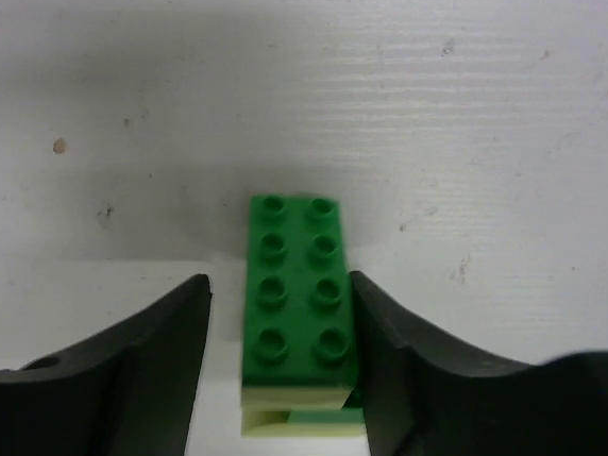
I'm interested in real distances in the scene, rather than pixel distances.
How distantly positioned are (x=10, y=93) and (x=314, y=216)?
4.06 inches

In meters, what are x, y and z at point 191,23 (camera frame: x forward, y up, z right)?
(0.123, 0.061, -0.033)

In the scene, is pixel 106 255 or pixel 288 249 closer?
pixel 288 249

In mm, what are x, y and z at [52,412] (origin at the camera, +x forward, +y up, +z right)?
(53, -24, -32)

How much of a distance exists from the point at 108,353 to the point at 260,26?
9.9cm

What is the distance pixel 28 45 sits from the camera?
0.398 feet

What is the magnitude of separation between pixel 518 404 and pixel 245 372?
0.253 feet

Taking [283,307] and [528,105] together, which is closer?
[283,307]

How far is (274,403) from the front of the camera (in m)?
0.114

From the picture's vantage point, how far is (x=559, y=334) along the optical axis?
197 millimetres

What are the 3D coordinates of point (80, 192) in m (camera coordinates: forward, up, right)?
(0.144, 0.012, -0.079)

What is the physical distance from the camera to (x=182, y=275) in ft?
0.539

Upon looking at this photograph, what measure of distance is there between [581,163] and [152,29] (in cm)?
15.5

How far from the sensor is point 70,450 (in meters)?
0.060

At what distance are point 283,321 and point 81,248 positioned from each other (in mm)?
89

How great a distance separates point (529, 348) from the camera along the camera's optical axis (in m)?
0.200

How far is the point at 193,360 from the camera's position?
124mm

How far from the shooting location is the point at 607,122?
0.489ft

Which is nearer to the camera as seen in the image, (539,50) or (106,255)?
(539,50)

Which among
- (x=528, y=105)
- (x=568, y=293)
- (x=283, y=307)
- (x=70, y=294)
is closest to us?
(x=283, y=307)

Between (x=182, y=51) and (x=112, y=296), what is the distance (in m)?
0.099

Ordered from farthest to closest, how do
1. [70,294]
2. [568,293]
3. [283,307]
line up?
[568,293] > [70,294] > [283,307]

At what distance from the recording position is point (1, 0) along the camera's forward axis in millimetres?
116
